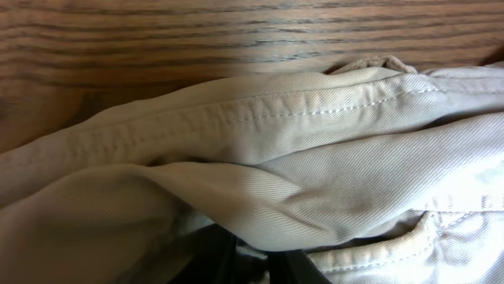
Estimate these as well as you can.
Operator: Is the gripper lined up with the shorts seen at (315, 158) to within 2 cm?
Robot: No.
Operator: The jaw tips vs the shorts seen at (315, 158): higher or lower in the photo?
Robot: Lower.
